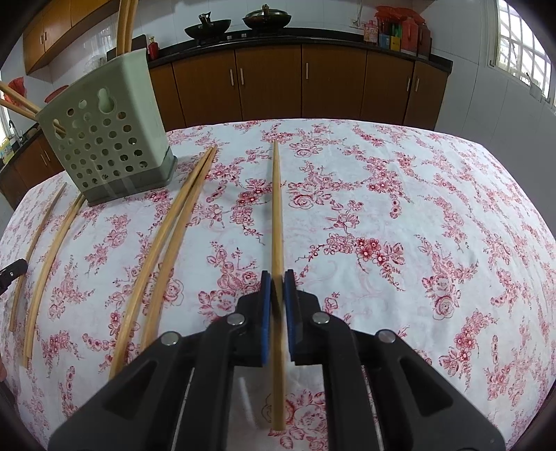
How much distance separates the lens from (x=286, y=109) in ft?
3.95

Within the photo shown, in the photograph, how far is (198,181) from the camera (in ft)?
0.64

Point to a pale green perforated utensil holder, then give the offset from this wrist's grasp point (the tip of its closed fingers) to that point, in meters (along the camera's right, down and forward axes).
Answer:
(104,139), offset (-0.164, -0.119, 0.011)

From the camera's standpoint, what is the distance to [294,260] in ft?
0.47

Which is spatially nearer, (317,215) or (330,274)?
(330,274)

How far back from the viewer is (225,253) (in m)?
0.15

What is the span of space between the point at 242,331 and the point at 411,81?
1.70m

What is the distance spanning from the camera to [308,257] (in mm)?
143

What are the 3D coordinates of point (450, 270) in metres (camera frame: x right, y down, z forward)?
(0.139, 0.035, 0.127)

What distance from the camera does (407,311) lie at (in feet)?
0.37

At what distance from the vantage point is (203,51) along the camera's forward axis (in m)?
0.84

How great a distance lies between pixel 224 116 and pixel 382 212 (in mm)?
1312

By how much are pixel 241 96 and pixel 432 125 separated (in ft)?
4.97

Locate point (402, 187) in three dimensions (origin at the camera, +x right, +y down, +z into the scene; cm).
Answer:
(13.0, -4.1, 19.1)

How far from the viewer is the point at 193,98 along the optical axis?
1063 millimetres

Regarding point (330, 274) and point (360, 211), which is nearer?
point (330, 274)

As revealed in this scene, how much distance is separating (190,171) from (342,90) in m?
1.31

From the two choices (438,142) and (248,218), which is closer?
(248,218)
